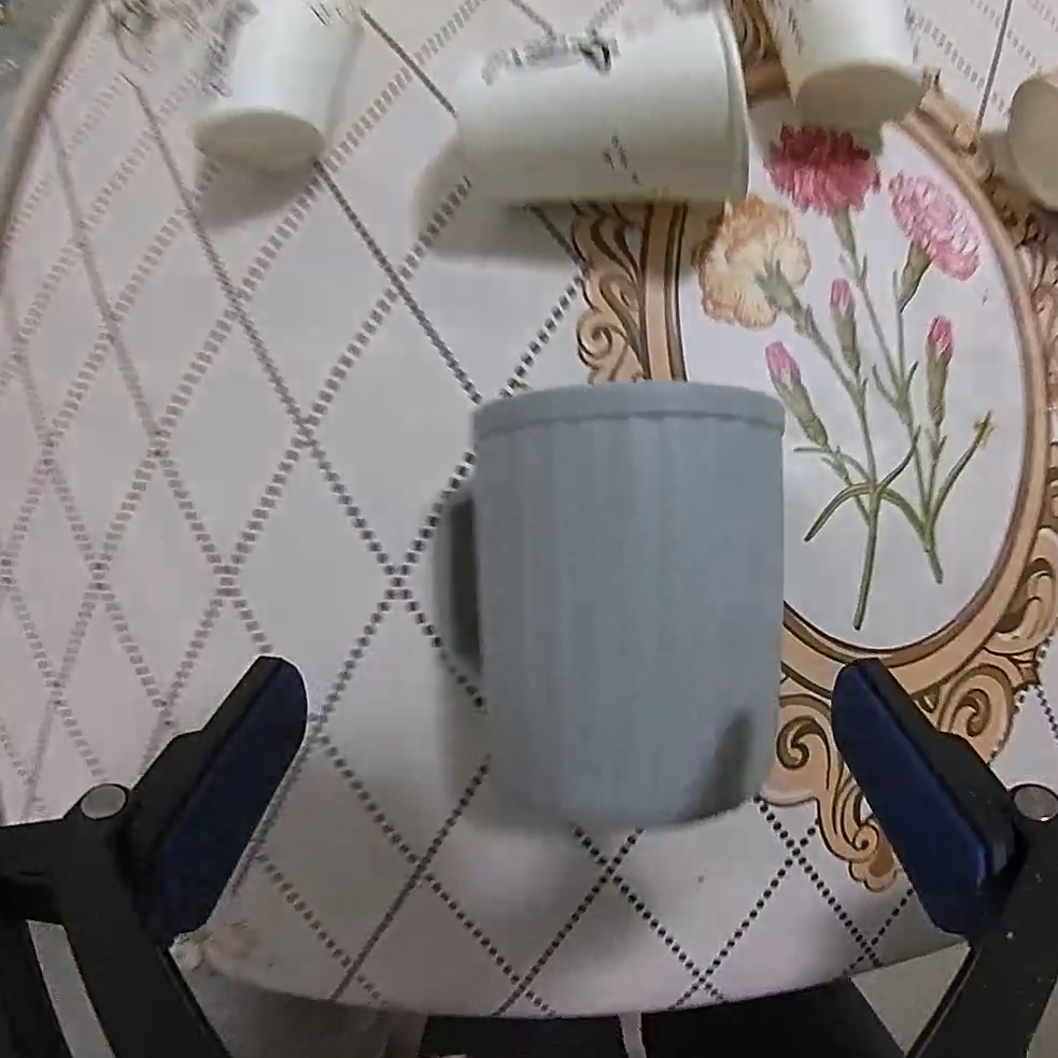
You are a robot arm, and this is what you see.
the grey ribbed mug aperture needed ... 7 centimetres
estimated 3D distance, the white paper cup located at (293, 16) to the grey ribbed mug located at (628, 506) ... 22 centimetres
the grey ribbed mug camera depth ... 14 centimetres
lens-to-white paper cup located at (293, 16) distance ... 19 centimetres
